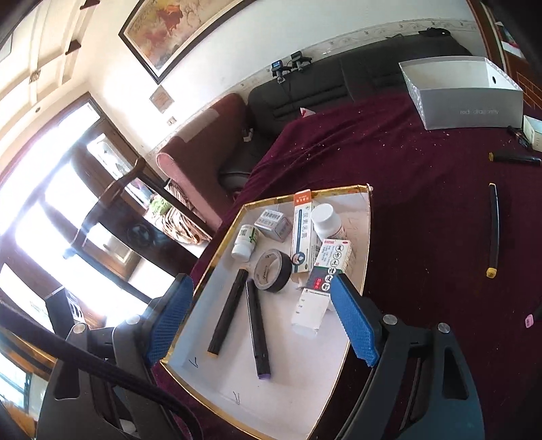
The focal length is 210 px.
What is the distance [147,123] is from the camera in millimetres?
2281

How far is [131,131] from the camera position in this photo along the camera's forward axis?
2.49 meters

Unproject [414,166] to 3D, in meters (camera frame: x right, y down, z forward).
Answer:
(0.252, -0.094, 0.264)

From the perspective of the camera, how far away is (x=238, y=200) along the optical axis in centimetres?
48.1

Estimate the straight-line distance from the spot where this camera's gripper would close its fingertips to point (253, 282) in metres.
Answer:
0.17

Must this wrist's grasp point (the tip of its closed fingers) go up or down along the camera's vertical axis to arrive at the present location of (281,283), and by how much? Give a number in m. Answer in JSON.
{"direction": "down", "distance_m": 0.038}

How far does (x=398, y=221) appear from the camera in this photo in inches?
9.05

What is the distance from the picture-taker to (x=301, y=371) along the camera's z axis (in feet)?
0.57

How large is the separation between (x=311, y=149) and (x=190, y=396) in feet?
1.70

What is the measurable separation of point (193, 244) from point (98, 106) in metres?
2.88

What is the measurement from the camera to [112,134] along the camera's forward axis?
241.6cm

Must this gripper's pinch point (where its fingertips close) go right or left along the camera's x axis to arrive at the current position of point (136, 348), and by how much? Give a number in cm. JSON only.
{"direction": "left", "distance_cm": 4.6}

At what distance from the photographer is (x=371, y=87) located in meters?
0.95

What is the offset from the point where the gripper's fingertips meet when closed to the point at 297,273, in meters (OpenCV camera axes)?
(0.045, 0.025, 0.120)

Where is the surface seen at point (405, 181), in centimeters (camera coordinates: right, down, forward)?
(22.1, -6.4, 25.8)

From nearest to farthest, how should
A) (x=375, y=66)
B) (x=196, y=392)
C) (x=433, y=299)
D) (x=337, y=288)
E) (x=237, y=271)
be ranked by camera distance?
(x=337, y=288)
(x=433, y=299)
(x=196, y=392)
(x=237, y=271)
(x=375, y=66)

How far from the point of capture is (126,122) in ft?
7.76

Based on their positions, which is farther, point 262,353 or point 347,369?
point 262,353

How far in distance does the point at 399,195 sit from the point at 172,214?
6.054 feet

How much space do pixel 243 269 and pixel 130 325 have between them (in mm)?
249

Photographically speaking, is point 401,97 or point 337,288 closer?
point 337,288

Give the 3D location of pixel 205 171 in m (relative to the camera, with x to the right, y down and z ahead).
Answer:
(-0.369, -0.348, 1.353)

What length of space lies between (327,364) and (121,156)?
3.47 metres

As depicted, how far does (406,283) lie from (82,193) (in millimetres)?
3383

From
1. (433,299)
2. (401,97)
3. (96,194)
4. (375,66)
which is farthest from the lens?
(96,194)

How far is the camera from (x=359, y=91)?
1.01m

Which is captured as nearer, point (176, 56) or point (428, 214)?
point (428, 214)
